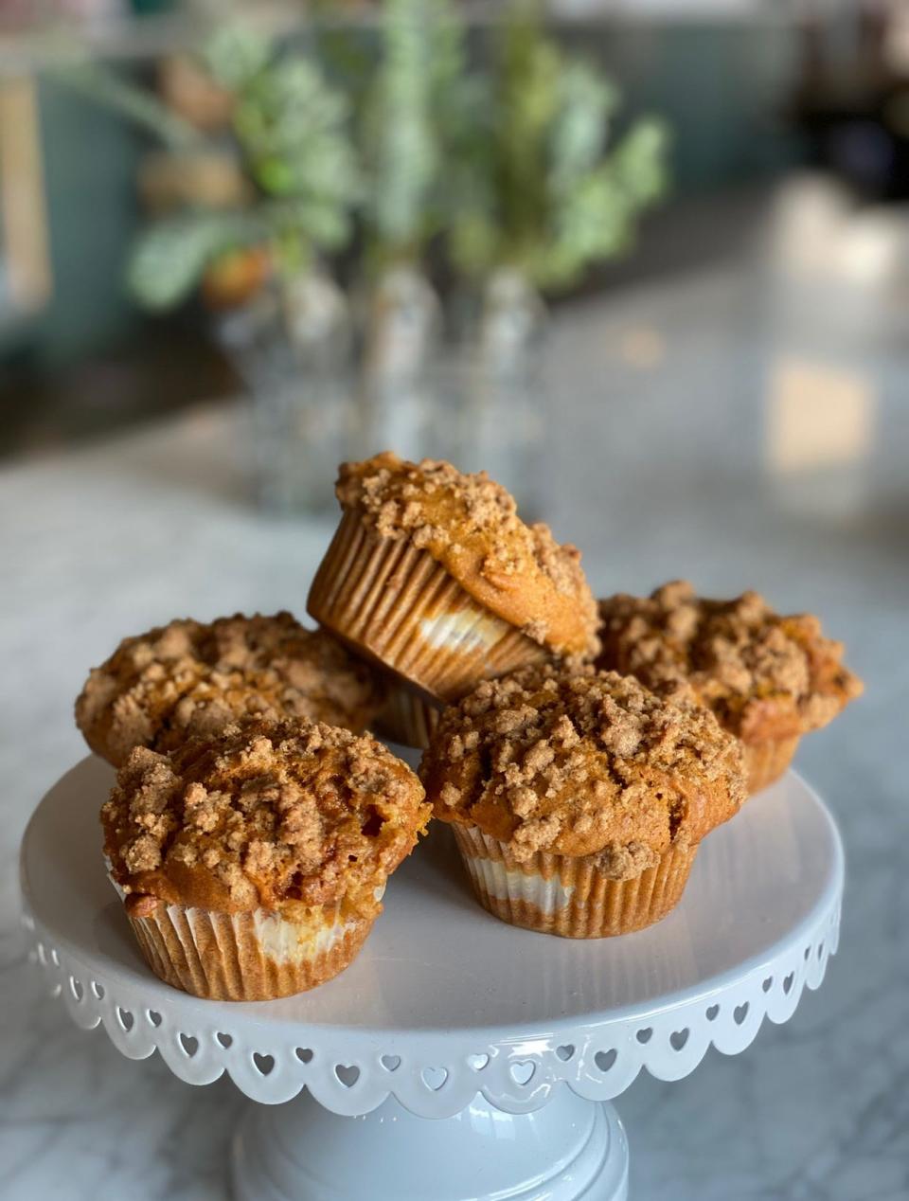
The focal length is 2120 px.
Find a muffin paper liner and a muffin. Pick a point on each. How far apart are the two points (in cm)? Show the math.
Muffin paper liner: at (247, 950), depth ≈ 53.3 cm
Muffin: at (259, 852), depth ≈ 52.7 cm
Difference across the image ≈ 2.5 cm
Depth difference = 53.3 - 52.7 = 0.6 cm
Straight-line distance = √(difference across the image² + depth difference²) = √(2.5² + 0.6²) = 2.6 cm
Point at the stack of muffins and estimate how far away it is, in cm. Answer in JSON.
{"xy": [490, 718], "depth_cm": 57.4}
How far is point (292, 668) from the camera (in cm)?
61.4
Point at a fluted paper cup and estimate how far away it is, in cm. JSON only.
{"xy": [571, 888], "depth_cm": 55.6}
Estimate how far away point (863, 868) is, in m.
0.803
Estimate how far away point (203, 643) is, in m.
0.633
